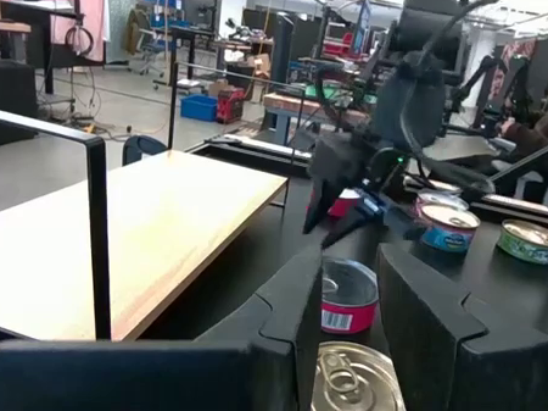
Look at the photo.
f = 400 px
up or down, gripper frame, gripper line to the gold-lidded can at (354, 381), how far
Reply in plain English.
Looks like 15.7 centimeters down.

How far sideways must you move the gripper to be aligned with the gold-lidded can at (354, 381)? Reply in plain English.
Roughly 1.5 centimeters to the right.

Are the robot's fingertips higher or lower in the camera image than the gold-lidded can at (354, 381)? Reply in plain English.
In the camera image, the robot's fingertips appear higher than the gold-lidded can at (354, 381).

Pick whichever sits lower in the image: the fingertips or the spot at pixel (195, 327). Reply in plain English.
In the image, the spot at pixel (195, 327) appears lower than the fingertips.

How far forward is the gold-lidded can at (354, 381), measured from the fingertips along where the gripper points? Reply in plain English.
The gold-lidded can at (354, 381) is 11.5 centimeters ahead.

